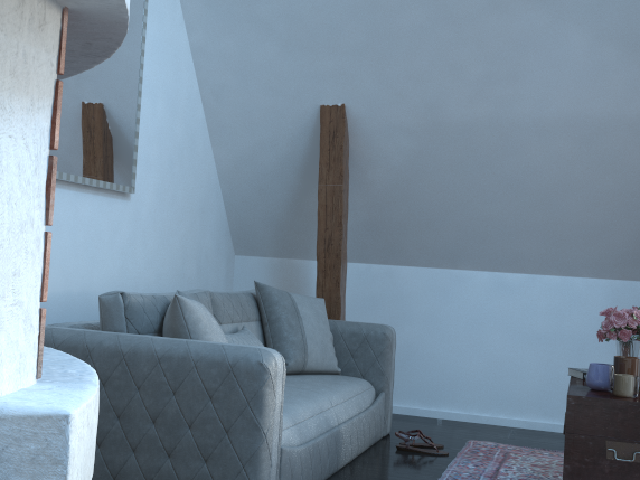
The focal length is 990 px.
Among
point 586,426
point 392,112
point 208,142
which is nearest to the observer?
point 586,426

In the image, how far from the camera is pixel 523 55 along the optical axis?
539cm

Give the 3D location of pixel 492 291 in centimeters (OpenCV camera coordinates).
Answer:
(108, 32, 636)

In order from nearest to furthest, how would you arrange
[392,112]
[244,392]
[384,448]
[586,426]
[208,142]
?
[244,392] → [586,426] → [384,448] → [392,112] → [208,142]

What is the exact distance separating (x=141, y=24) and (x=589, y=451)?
3.01m

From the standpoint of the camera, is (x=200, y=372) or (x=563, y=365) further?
(x=563, y=365)

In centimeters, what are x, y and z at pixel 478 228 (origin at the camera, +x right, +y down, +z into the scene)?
(96, -7, 618)

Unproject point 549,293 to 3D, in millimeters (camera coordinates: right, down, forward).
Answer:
(1409, 329, 6273)

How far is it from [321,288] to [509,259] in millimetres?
1201

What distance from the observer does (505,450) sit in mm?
5371

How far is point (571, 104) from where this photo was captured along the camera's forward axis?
5511mm

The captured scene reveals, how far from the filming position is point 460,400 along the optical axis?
638 cm

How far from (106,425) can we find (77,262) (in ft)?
4.40

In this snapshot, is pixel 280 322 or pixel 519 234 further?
pixel 519 234

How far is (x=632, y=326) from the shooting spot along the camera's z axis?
4.40 m

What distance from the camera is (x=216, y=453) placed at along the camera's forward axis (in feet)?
11.1

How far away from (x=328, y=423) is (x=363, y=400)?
75 centimetres

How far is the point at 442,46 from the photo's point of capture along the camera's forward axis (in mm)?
5462

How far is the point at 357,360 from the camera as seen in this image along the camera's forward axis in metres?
5.50

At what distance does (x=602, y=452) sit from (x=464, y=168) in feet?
7.99

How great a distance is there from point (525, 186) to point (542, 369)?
3.87 feet

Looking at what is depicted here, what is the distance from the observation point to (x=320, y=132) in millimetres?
5896
